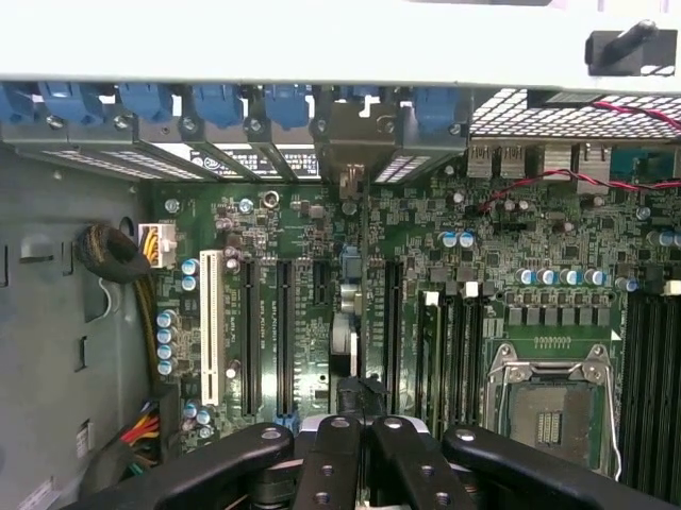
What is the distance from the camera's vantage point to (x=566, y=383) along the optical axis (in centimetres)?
24.6

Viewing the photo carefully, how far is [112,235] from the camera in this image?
0.188 meters

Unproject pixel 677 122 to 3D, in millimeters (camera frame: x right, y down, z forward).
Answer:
(106, -43, 130)

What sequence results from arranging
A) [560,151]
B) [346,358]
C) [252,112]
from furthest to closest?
[560,151] > [346,358] > [252,112]

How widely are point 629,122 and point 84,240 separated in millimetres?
233

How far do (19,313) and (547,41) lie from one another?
0.180m

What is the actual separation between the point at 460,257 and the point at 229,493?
18.6 cm

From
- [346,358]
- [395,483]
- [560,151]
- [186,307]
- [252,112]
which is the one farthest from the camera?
[186,307]

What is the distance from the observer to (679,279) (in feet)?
0.776

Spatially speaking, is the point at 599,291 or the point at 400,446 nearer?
the point at 400,446

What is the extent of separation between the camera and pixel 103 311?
19.9cm

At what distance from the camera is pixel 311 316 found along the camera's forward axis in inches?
9.51

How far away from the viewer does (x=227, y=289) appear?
0.238 m

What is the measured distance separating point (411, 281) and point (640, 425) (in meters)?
0.165

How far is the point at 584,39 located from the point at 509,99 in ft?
0.189

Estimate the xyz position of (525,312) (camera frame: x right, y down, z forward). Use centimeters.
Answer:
(10.6, 3.0, 23.8)

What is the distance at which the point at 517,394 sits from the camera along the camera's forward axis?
0.245m

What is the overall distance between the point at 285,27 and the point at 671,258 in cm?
26.4

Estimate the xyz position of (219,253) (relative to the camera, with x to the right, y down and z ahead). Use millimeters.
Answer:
(-66, -4, 230)

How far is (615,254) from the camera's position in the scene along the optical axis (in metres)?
0.242

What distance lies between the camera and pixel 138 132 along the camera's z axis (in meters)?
0.128

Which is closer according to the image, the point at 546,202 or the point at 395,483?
the point at 395,483

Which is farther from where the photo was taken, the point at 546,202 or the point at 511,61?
the point at 546,202
